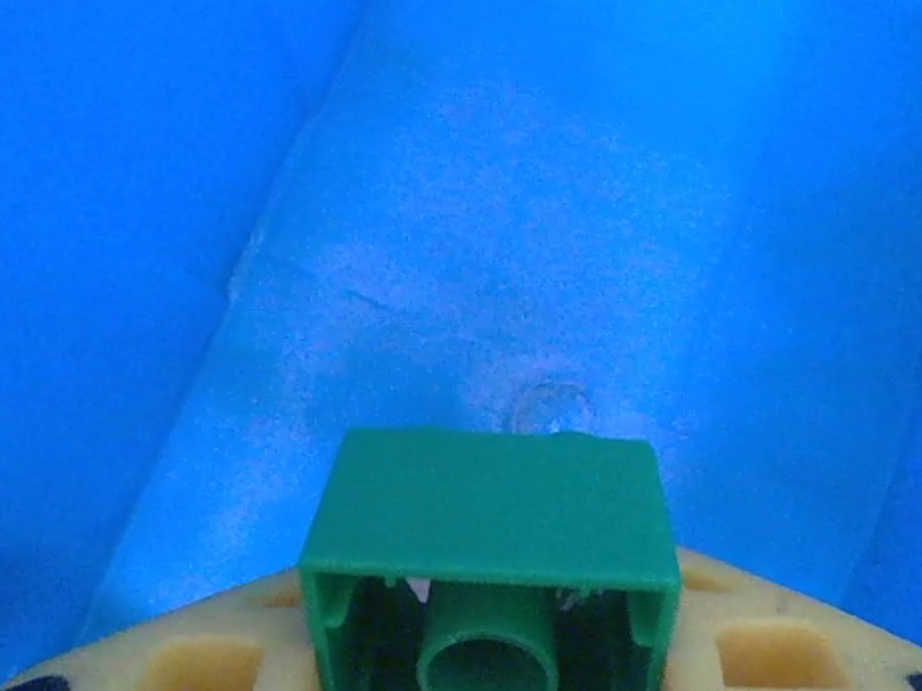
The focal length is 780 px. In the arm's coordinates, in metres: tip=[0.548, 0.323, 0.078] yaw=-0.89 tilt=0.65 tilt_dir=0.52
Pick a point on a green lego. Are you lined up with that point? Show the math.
Green lego: pixel (524, 666)
Going straight down, the gripper lands at: (485, 592)
Gap right in the picture: about 0.002 m
Gap up in the picture: about -0.004 m
Picture right, in the arm's axes = (cos(yaw), sin(yaw)) = (cos(-0.89), sin(-0.89)) = (0.629, -0.777)
Picture up, in the arm's axes = (-sin(yaw), cos(yaw)) = (0.777, 0.629)
Move = gap right * picture right + gap up * picture up = 0.002 * (0.629, -0.777) + (-0.004) * (0.777, 0.629) = (-0.002, -0.004) m
Target = tip + move = (0.548, 0.323) + (-0.002, -0.004) = (0.546, 0.319) m
Length of the move = sqrt((-0.002)^2 + (-0.004)^2) = 0.004 m
Lined up (within 0.02 m)? 0.004 < 0.02, so yes
